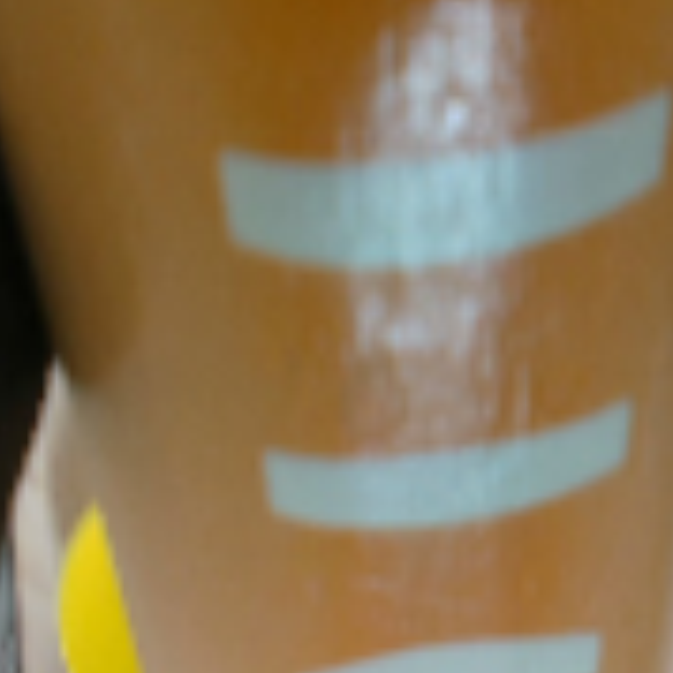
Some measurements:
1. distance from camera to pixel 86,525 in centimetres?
45.9 centimetres
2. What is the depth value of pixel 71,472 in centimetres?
45.9 centimetres
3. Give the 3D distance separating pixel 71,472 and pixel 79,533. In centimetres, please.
2.2 centimetres
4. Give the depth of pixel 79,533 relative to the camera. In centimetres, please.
45.9 centimetres
